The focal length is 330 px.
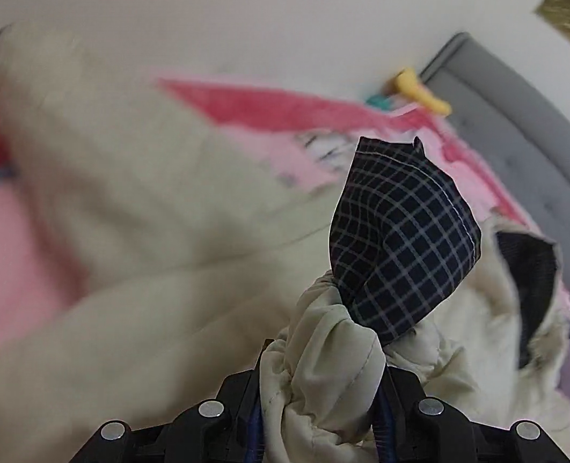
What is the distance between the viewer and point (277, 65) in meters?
0.881

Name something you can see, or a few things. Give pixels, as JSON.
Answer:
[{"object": "hood", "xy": [531, 277]}]

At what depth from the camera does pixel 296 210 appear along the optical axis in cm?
23.1

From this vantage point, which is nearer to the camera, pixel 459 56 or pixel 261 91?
pixel 261 91

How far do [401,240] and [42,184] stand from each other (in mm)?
218

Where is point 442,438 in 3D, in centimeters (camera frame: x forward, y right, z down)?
(5.6, 3.4, 4.5)

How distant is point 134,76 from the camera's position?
28.7 cm

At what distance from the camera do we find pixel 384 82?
4.552 ft

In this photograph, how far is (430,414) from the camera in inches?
2.52

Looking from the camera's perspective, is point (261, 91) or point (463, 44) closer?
point (261, 91)

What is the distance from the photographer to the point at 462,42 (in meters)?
1.435

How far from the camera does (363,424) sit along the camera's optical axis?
7.8cm

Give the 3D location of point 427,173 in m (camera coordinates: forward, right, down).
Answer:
(0.101, 0.046, -0.020)

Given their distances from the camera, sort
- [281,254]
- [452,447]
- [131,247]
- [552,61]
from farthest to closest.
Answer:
[552,61] → [281,254] → [131,247] → [452,447]

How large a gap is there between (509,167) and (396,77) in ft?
2.343

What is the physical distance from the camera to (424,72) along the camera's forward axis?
5.050 feet

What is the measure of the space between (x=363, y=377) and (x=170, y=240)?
0.406 feet

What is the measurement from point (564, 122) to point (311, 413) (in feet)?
6.371
